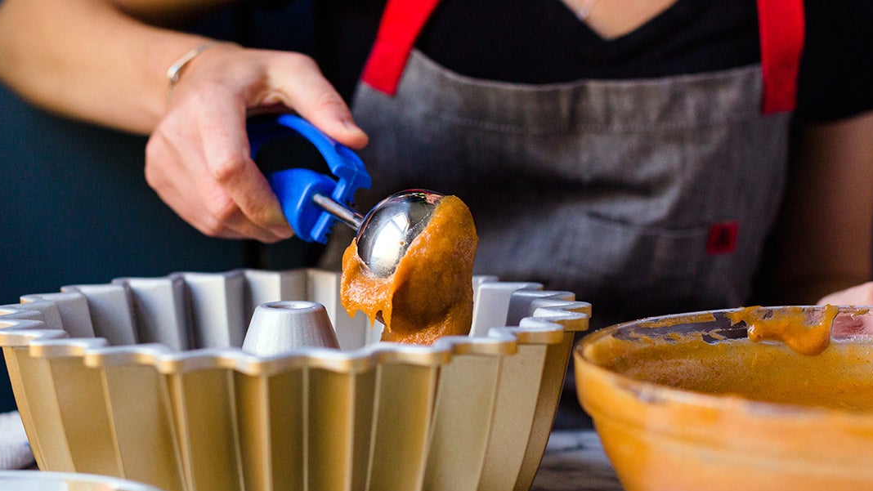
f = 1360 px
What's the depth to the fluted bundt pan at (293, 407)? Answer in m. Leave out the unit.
0.521
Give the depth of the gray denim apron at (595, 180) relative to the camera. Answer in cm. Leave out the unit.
87.8
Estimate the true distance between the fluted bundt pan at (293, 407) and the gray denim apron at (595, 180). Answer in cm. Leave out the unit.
40.9
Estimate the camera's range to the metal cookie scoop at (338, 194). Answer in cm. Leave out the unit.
67.2
